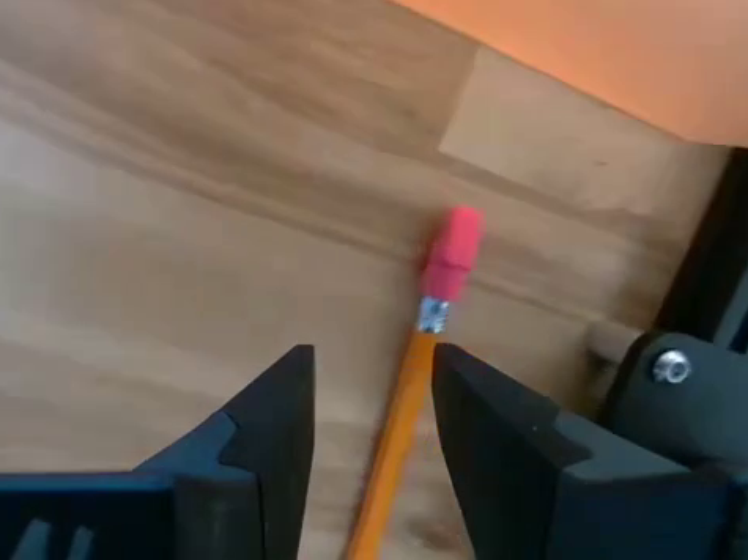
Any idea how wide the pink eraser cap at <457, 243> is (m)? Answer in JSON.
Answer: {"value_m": 0.012}
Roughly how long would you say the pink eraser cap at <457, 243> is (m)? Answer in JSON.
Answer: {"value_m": 0.026}
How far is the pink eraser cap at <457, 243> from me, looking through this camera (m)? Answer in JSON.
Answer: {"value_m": 0.142}
